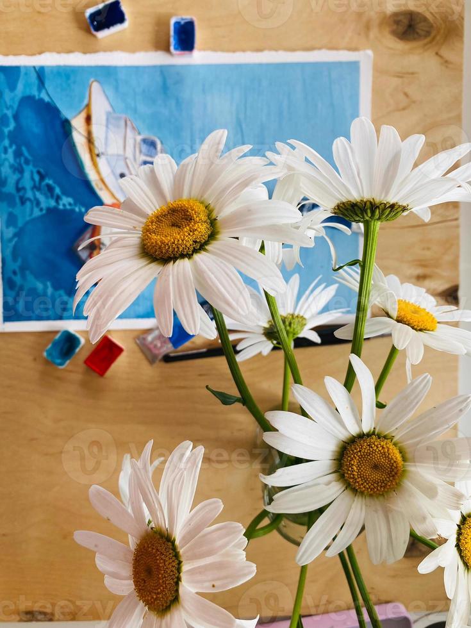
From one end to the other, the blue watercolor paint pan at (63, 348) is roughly 0.8 inches.
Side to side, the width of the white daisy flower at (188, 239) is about 3.1 inches.
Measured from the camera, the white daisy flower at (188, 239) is 9.0 inches away.
